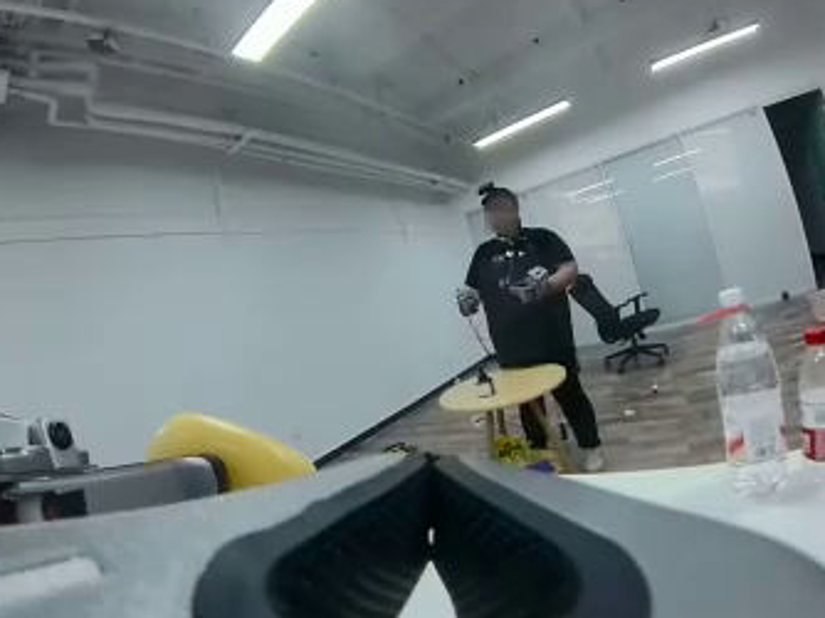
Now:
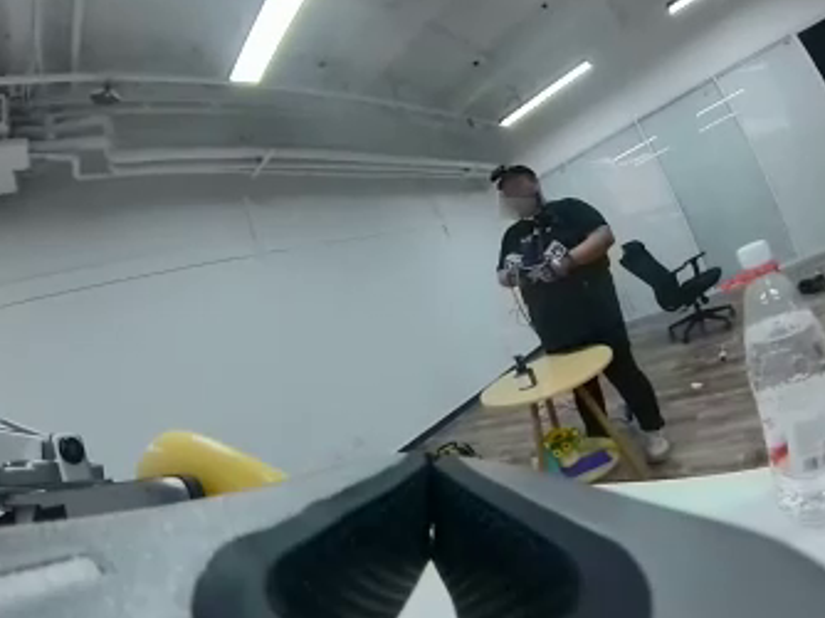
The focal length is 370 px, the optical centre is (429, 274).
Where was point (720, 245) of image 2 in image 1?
[661, 288]
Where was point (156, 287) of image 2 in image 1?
[113, 251]
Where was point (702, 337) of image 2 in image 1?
[636, 370]
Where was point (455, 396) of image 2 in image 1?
[396, 404]
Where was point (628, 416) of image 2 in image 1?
[566, 433]
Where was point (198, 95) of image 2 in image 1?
[190, 61]
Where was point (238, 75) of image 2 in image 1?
[240, 50]
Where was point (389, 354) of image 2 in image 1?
[337, 352]
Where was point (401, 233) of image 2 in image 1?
[363, 234]
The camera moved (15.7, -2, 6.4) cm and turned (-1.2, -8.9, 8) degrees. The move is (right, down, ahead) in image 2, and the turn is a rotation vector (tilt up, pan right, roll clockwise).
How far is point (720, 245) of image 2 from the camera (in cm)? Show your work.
Same point in image 1: (661, 288)
Lens distortion: too large to triangulate
Depth by eye ~ 377.7 cm
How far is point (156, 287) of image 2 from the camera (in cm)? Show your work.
Same point in image 1: (113, 251)
Lens distortion: too large to triangulate
Depth by eye ~ 233.8 cm
